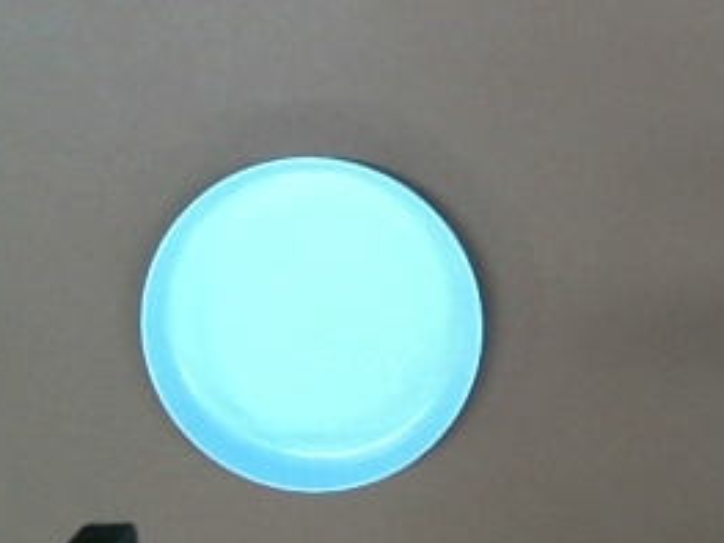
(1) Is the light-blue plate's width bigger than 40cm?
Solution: Nope.
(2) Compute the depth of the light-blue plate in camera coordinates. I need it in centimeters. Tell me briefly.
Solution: Somewhere near 60cm.
